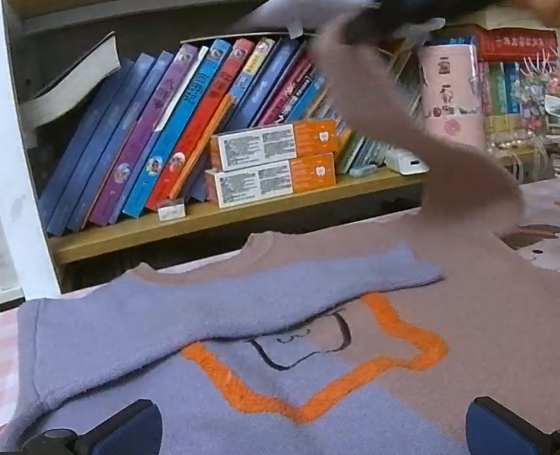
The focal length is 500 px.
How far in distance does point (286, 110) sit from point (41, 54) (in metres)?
0.331

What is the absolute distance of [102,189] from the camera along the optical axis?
0.557 metres

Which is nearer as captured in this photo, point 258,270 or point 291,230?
point 258,270

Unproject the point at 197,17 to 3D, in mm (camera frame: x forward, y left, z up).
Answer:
(619, 111, 280)

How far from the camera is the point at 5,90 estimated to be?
1.375 ft

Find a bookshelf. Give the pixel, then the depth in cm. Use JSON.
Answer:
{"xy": [214, 215], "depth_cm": 54.0}

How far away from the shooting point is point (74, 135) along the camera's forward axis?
540 millimetres

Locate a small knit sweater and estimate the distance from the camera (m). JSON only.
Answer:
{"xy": [328, 409], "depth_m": 0.223}

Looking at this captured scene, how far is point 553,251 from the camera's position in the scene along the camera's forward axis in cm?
40.0

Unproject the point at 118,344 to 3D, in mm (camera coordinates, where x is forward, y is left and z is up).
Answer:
(316, 109, -75)

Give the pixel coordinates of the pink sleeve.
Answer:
(395, 114)

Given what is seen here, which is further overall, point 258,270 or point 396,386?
point 258,270

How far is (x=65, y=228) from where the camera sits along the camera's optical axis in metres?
0.557

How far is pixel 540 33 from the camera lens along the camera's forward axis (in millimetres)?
750

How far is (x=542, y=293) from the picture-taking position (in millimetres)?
297

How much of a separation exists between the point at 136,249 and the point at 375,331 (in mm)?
334

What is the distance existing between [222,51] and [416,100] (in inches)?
10.91

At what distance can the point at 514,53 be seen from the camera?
735 mm

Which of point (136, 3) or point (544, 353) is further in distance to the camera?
point (136, 3)

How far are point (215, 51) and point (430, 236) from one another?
33.7cm
